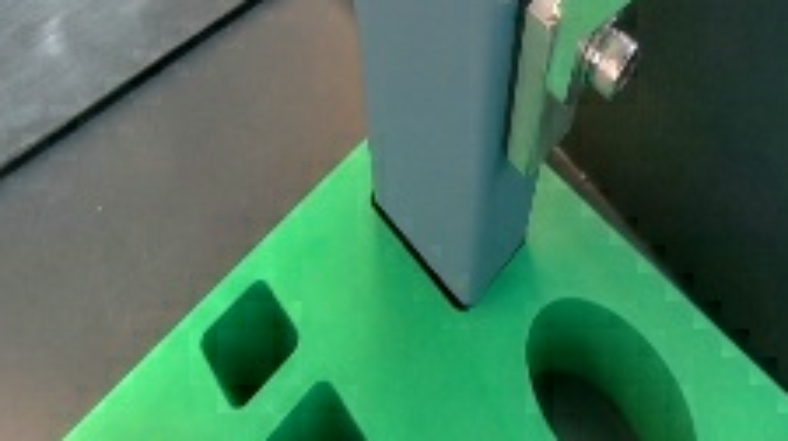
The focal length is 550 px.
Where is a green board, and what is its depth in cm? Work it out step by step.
Location: (327, 355)
Endpoints: (127, 378), (768, 378)
Size in pixels = 768 − 127 = 641 px
True size ≈ 20.5 cm
Distance from the camera = focal length × true size ÷ size in pixels = 550 × 20.5 ÷ 641 = 17.6 cm
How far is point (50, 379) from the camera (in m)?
0.24
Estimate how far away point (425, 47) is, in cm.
12.9
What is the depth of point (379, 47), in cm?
14.4
